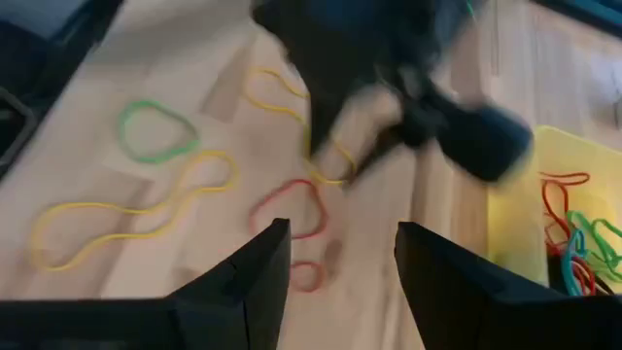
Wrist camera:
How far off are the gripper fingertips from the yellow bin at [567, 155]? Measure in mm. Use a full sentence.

From the fingertips, the distance to the yellow bin at [567, 155] comes to 314 millimeters.

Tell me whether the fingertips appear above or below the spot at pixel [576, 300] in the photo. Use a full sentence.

In the photo, the fingertips are above the spot at pixel [576, 300].

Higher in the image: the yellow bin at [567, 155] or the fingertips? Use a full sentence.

In the image, the yellow bin at [567, 155] appears higher than the fingertips.

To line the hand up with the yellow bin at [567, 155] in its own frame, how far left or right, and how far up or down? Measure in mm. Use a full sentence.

It's 238 millimeters to the right and 33 millimeters down in the gripper's frame.

